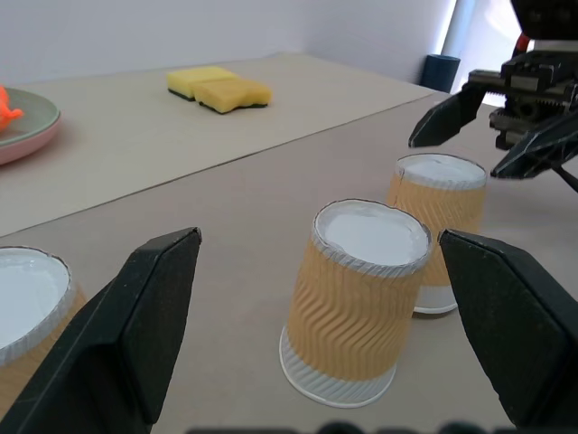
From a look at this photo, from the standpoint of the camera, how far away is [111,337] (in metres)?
0.06

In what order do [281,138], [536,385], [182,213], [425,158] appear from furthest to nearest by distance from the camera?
[281,138], [182,213], [425,158], [536,385]

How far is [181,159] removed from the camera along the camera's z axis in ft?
1.20

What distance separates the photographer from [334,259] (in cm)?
14.6

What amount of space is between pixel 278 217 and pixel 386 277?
0.17 m

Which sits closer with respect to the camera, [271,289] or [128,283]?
[128,283]

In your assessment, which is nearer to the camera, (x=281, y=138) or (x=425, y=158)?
(x=425, y=158)

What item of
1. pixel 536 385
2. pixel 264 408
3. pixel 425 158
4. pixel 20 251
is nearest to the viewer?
pixel 536 385

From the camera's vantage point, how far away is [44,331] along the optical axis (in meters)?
0.12

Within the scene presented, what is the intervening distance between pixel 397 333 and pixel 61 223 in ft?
0.80

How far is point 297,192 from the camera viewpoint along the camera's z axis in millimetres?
337

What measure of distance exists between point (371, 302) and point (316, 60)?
89.2 cm

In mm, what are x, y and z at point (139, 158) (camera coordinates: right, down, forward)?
(-151, -61, 359)

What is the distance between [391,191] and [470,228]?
2.00 inches

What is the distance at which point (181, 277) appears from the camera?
8.7 cm

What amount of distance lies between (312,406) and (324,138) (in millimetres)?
350

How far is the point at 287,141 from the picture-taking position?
43.6 centimetres

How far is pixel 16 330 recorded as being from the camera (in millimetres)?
112

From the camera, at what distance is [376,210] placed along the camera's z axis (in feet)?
0.57

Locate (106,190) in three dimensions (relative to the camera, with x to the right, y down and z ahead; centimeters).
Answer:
(-15.7, -2.4, 30.6)

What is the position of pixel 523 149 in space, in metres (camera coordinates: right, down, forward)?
(0.142, -0.042, 0.214)

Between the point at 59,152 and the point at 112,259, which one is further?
the point at 59,152

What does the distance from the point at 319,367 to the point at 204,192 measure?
197mm
